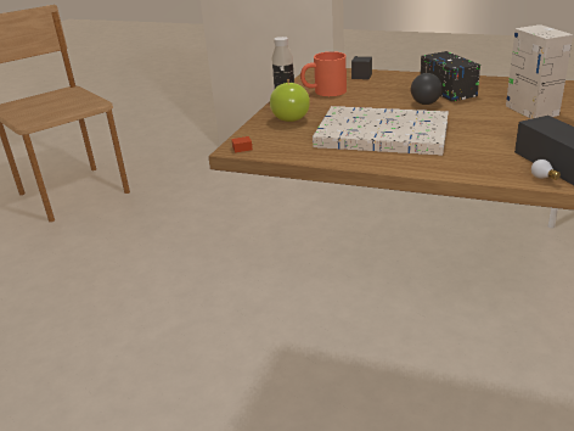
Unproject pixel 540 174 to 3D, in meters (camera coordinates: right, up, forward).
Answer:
(0.408, 0.066, 0.953)

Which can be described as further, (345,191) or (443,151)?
(345,191)

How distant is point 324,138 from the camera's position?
3.667 ft

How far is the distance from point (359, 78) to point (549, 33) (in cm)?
46.9

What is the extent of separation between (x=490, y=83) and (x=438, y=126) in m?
0.348

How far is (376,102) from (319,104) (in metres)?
0.126

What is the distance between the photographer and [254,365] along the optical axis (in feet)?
6.376

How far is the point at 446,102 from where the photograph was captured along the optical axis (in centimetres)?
129.5

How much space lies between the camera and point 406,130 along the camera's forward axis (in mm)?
1120

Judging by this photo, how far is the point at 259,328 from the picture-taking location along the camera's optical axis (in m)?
2.100

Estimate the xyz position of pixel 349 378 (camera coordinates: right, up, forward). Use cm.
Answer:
(19.5, -50.4, 186.5)

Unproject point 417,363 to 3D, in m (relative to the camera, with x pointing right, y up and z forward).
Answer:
(0.415, -0.469, 1.896)

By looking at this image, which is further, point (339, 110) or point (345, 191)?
point (345, 191)

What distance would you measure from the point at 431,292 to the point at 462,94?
1064 mm

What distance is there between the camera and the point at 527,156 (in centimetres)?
102.9

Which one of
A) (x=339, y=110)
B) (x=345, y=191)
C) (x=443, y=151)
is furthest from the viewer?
(x=345, y=191)

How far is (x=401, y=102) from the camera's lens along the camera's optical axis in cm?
131.1

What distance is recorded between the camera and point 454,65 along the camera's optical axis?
4.223 feet

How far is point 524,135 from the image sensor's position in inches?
40.27

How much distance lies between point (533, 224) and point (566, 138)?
1.715 m

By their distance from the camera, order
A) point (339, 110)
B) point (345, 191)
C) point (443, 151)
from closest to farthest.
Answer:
point (443, 151)
point (339, 110)
point (345, 191)

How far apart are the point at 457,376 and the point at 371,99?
0.962 m
